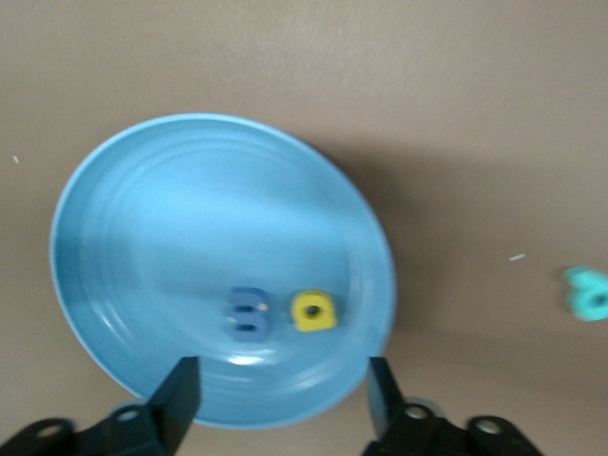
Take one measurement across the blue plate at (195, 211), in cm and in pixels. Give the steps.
True size ≈ 19.4 cm
Edge pixels: (59, 199), (385, 338)
Size in pixels = √((385 - 59)² + (338 - 199)²) = 354 px
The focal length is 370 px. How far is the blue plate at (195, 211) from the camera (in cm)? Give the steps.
Distance = focal length × true size / size in pixels = 370 × 19.4 / 354 = 20.3 cm
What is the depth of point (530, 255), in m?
0.209
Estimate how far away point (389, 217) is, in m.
0.210
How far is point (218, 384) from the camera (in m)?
0.249
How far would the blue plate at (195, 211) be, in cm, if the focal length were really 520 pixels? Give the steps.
Distance = focal length × true size / size in pixels = 520 × 19.4 / 354 = 28.5 cm
